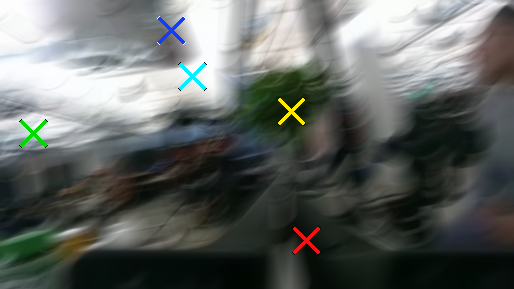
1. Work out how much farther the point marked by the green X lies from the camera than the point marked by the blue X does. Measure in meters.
Something like 0.96 m.
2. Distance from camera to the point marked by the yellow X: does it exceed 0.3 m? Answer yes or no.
yes
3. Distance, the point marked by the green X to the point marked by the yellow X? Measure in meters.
~5.10 m
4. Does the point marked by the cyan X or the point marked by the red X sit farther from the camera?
The farther one is the point marked by the cyan X.
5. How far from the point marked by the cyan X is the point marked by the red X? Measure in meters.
Somewhere around 4.76 m.
